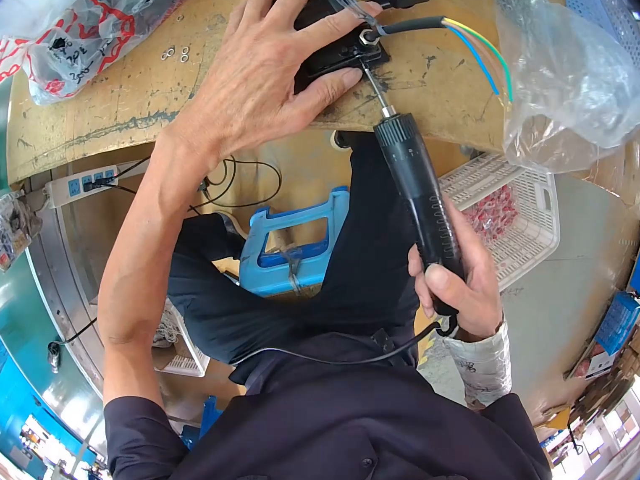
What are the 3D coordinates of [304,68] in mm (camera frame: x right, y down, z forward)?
(-11, -131, 166)

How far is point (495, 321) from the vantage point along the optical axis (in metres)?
0.202

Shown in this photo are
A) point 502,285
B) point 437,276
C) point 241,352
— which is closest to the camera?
point 437,276

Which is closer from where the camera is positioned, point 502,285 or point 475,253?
point 475,253

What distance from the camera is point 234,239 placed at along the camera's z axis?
908mm

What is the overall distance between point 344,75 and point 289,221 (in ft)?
2.107

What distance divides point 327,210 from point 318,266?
30.3 cm

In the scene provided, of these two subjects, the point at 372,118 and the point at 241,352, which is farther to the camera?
the point at 241,352

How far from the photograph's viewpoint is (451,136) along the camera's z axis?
20.3 centimetres

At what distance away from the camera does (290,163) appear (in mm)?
955

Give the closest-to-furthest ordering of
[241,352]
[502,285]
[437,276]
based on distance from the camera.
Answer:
[437,276] → [241,352] → [502,285]

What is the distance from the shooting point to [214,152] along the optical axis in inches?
6.41

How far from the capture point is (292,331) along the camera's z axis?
42.4 centimetres

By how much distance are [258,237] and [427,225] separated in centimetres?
60.5

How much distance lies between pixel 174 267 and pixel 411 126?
19.34 inches

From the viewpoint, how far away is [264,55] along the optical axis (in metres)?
0.132

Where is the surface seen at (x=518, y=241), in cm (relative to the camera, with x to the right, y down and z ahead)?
(90.1, 0.2, 91.8)

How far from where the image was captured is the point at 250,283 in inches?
21.83

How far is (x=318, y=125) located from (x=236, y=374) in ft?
1.418

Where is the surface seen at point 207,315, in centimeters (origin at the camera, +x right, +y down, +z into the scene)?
(-20.9, 14.0, 43.3)

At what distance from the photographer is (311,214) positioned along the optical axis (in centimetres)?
80.6

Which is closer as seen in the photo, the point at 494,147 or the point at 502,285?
the point at 494,147

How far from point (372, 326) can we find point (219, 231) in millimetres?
596
